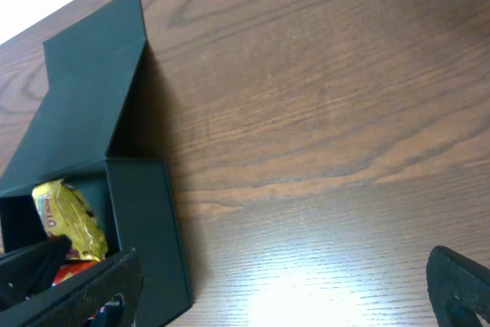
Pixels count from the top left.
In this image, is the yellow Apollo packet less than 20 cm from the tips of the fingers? no
